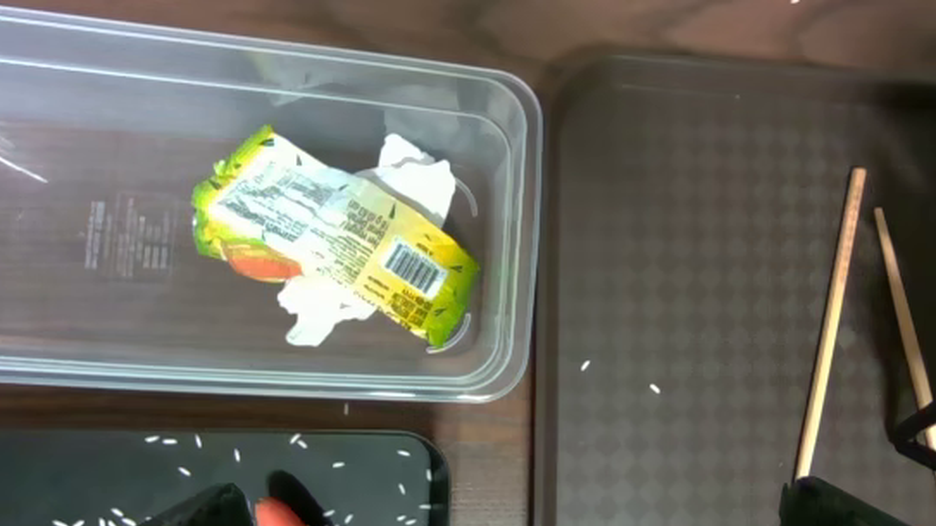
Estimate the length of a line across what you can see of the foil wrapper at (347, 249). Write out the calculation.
True size ≈ 13.6 cm
Endpoints: (209, 178), (465, 310)
Size in pixels = √((465 - 209)² + (310 - 178)²) = 288 px
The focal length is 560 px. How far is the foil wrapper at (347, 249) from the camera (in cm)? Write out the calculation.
Depth = focal length × true size / size in pixels = 560 × 13.6 / 288 = 26.4 cm
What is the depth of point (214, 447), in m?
0.291
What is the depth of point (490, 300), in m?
0.315
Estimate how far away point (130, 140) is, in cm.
29.2
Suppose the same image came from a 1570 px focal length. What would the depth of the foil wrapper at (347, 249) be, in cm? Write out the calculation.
Depth = focal length × true size / size in pixels = 1570 × 13.6 / 288 = 74.1 cm
